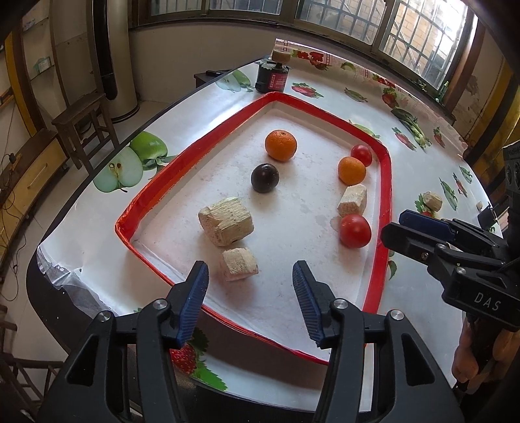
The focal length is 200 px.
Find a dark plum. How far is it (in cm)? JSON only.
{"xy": [265, 177], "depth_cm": 18.0}
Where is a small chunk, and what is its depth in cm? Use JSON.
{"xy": [240, 268], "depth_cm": 13.0}
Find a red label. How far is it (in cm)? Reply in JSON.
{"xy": [271, 78], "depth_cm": 30.7}
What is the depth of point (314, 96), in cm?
36.8
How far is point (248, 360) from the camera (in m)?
0.113
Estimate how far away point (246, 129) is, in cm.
25.1
